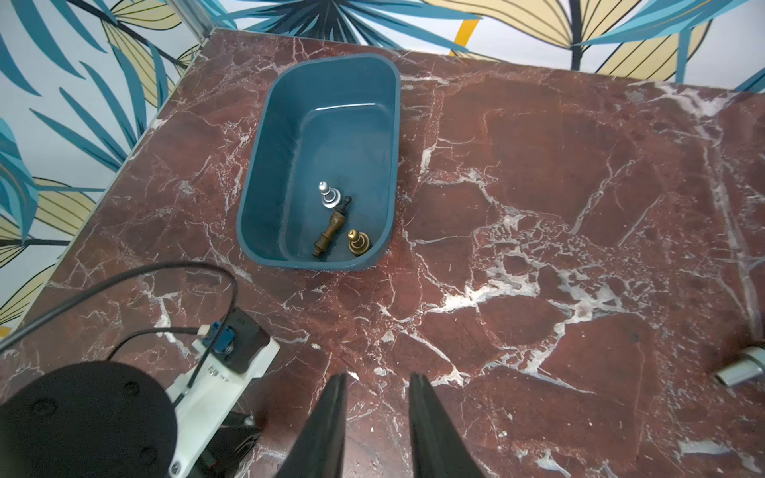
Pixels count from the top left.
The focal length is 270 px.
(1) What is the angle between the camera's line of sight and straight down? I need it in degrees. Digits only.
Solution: 21
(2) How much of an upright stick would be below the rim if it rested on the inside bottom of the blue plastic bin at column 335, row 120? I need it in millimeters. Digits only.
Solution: 63
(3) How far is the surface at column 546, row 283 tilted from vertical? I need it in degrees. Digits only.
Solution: 90
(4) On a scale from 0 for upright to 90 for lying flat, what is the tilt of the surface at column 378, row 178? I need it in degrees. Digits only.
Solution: 89
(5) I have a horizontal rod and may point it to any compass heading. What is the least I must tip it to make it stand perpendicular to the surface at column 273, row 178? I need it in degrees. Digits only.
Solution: 8
